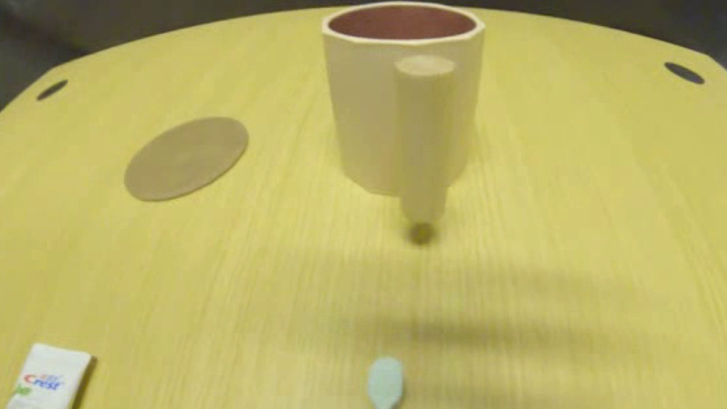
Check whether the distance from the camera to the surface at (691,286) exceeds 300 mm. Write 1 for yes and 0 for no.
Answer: 0
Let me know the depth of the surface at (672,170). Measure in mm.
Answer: 234 mm
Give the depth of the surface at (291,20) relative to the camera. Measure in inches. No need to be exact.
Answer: 20 in
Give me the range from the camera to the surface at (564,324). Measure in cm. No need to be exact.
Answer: 16 cm
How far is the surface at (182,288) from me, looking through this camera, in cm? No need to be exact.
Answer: 19 cm
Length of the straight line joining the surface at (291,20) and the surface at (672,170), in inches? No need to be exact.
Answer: 18 in
